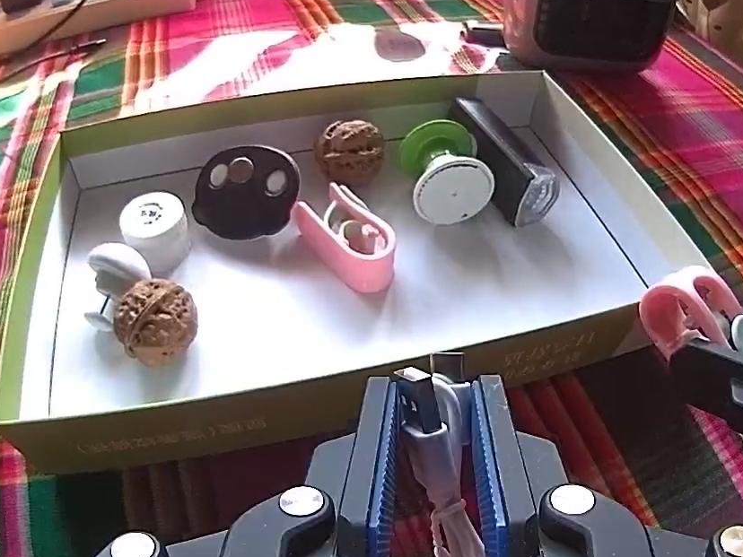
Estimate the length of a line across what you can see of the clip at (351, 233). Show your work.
Physical size: about 2.6 cm
Endpoints: (324, 263), (371, 212)
Size in the image = sqrt((371 - 324)^2 + (263 - 212)^2) = 69 px
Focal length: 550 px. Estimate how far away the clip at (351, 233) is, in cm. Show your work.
Depth = focal length * physical size / size in the image = 550 * 2.6 / 69 = 20.7 cm
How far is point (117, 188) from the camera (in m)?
0.225
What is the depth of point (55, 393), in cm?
15.3
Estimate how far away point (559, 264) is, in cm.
22.5
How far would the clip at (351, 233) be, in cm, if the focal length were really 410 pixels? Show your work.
Depth = focal length * physical size / size in the image = 410 * 2.6 / 69 = 15.4 cm
